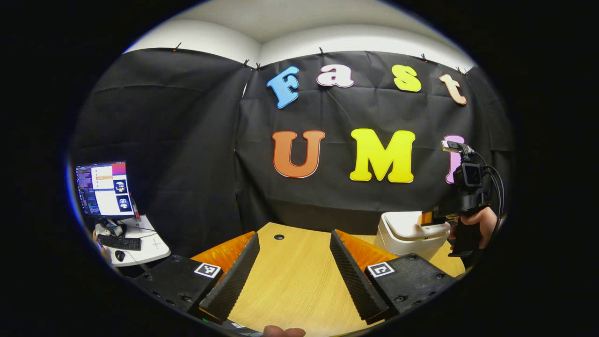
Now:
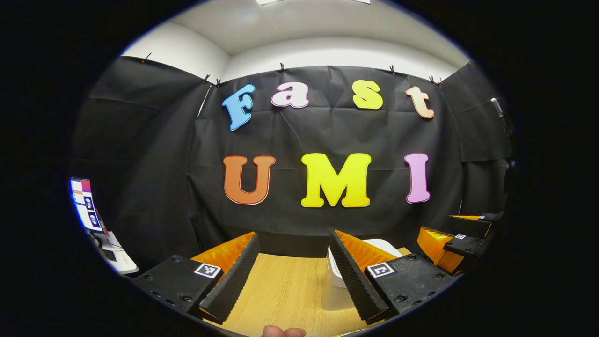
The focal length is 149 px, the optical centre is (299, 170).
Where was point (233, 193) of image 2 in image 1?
[283, 167]
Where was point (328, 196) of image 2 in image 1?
[375, 170]
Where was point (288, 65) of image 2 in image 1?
[327, 50]
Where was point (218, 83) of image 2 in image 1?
[258, 67]
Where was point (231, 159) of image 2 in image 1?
[281, 134]
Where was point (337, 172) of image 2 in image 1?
[384, 147]
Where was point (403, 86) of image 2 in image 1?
[436, 73]
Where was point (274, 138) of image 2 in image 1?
[323, 115]
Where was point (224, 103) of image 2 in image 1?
[269, 83]
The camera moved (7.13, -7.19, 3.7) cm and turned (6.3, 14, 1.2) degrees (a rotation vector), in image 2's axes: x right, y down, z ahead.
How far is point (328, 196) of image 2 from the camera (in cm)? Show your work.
In image 1: (375, 170)
Lens distortion: too large to triangulate
Depth by eye: about 73.7 cm
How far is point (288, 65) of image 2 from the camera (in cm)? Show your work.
In image 1: (327, 50)
Lens distortion: too large to triangulate
Depth by eye: about 91.2 cm
